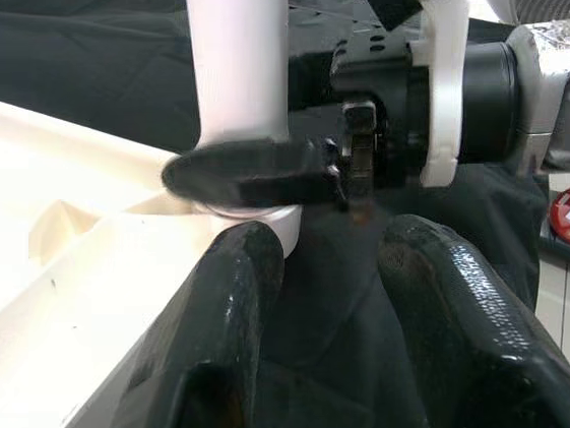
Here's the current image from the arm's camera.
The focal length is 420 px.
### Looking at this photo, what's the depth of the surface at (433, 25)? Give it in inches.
About 4.8 inches.

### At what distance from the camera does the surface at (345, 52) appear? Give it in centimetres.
About 15.0 centimetres.

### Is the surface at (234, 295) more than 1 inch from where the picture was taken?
Yes.

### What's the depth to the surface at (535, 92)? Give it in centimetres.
About 13.8 centimetres.

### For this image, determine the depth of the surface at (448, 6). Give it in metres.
About 0.119 metres.

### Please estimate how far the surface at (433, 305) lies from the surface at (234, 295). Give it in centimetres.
About 3.3 centimetres.

